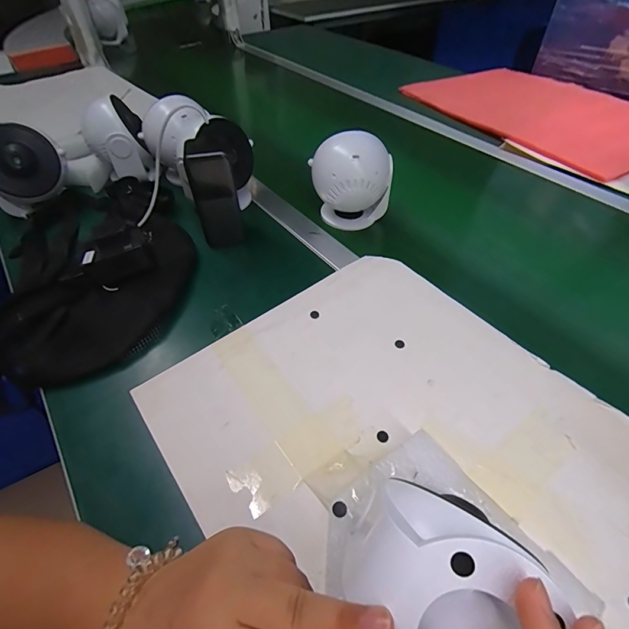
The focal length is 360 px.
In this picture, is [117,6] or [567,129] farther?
[117,6]

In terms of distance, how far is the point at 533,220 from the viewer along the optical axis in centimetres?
112.9

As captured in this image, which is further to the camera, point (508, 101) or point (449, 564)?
point (508, 101)

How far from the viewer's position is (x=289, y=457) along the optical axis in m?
0.316

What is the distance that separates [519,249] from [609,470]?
1.016 m

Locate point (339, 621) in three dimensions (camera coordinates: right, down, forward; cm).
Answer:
(1.1, 13.3, 15.7)

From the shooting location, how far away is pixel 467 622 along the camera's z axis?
0.170m

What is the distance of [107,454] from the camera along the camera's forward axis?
12.87 inches

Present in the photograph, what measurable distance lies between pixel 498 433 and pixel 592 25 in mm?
1046

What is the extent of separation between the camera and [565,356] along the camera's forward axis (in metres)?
1.085

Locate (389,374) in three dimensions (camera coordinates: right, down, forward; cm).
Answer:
(7.7, 6.2, 37.5)

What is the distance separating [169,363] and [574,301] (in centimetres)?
115.9

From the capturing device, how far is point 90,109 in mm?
567

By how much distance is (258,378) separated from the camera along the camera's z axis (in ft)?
1.221

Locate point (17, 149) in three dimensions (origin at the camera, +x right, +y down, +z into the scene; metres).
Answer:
(-0.420, -0.233, 0.513)

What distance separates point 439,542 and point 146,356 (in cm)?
33.8

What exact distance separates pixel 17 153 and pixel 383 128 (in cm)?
128.8

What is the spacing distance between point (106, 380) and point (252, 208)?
33.1 cm

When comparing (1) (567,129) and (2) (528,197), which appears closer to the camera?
(1) (567,129)

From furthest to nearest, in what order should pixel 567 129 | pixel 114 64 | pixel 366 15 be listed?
pixel 366 15
pixel 114 64
pixel 567 129

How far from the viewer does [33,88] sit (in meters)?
1.045

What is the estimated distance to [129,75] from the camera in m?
1.484

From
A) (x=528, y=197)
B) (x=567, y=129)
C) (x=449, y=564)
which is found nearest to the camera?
(x=449, y=564)
